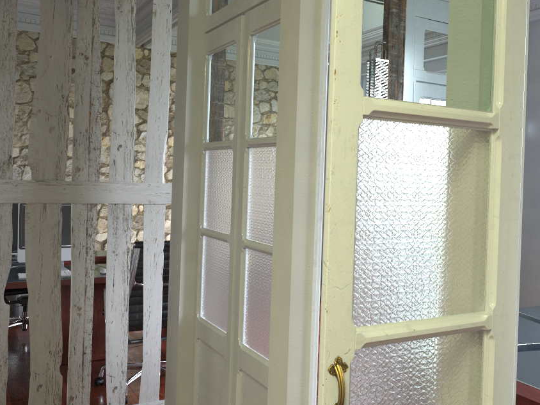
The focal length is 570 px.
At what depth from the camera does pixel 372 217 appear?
1.07m

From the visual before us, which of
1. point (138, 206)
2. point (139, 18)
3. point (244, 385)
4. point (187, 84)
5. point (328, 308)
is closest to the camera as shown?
point (328, 308)

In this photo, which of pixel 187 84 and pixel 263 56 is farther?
pixel 187 84

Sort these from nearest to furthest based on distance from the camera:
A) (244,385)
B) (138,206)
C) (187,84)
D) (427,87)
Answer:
(427,87)
(244,385)
(187,84)
(138,206)

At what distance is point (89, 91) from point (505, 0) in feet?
7.82

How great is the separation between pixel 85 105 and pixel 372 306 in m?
2.41

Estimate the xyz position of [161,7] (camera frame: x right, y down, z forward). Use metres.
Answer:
(-0.62, -1.11, 3.20)

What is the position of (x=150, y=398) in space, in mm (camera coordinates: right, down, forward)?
(-684, 1116, 3317)

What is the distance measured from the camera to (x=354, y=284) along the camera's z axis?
1.05m

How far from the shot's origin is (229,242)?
2573 mm

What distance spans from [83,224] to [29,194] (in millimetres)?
314

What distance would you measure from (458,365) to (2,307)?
97.0 inches

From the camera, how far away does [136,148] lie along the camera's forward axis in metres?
6.07

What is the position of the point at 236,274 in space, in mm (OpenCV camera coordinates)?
(-146, 313, 2503)

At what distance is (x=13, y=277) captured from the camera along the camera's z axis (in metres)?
3.78

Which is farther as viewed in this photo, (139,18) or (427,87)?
(139,18)

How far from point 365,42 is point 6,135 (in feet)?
7.80

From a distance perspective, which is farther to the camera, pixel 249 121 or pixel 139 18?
pixel 139 18

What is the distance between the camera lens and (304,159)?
75.6 inches

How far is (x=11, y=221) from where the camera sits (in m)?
2.92

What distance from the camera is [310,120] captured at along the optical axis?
1922 millimetres

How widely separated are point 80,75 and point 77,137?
1.09 feet

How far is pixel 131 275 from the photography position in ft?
11.8
